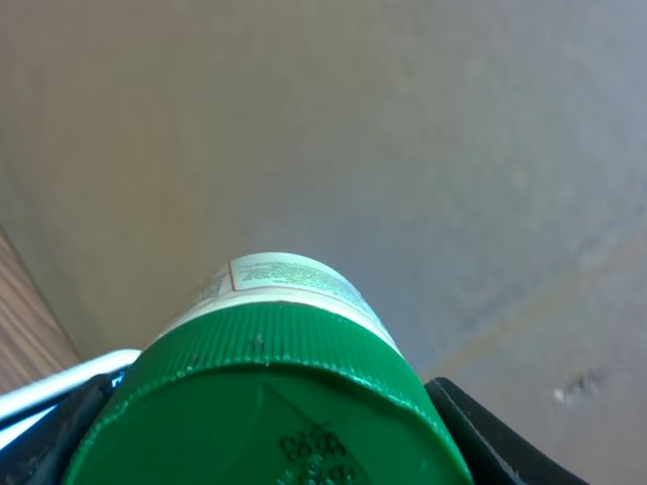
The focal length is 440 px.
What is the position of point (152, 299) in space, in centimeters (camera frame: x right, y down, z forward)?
(-10.9, 3.6, 26.9)

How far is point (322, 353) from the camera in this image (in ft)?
0.210

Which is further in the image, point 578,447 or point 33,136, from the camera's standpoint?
point 33,136

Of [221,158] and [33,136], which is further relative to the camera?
[33,136]

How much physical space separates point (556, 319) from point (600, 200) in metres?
0.052

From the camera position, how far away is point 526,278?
0.638 ft

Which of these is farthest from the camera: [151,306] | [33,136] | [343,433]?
[33,136]

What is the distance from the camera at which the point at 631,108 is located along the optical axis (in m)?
0.179

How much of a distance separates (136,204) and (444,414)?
0.802ft

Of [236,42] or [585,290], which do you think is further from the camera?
[236,42]

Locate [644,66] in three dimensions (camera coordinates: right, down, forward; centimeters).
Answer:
(12.1, -6.7, 17.6)

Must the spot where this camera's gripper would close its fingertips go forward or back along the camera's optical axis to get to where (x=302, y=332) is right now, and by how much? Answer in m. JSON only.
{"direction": "back", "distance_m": 0.025}

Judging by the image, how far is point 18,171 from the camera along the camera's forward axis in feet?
1.025

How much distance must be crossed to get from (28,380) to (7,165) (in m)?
0.178

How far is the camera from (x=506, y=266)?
19.7 centimetres

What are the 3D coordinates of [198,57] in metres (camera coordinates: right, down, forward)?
(-0.073, -0.109, 0.250)

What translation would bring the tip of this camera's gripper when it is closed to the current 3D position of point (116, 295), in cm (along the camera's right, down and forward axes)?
(-13.0, 0.1, 18.7)

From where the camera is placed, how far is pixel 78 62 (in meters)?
0.286

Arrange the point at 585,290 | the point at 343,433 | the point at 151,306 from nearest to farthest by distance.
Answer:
the point at 343,433, the point at 585,290, the point at 151,306

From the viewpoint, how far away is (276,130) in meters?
0.233

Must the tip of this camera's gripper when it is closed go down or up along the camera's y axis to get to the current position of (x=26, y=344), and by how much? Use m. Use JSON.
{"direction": "down", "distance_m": 0.028}

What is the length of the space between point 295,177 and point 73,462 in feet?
0.605

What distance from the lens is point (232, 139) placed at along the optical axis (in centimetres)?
24.3

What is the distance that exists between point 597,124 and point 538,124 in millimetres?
21

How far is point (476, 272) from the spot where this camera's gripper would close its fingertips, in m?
0.133

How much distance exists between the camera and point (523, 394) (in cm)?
19.8

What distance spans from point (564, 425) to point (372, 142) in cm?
14.9
